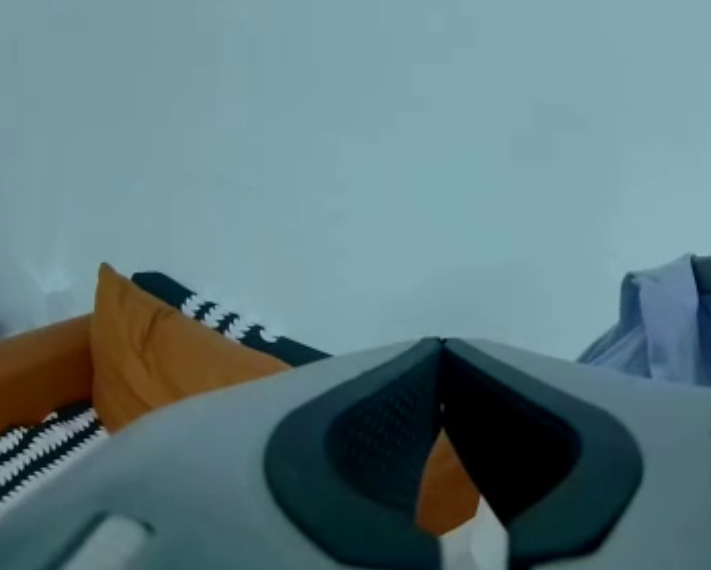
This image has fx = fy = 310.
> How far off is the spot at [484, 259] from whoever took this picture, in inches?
The camera is 22.3 in from the spot at [484, 259].
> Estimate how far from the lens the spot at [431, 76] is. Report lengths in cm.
49.5 cm from the camera.
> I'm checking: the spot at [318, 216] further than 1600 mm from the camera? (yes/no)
No
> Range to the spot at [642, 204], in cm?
It's 43.5 cm away.
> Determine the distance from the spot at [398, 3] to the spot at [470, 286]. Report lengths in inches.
Around 24.4 in.
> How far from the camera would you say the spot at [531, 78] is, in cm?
I'd say 43.4 cm.
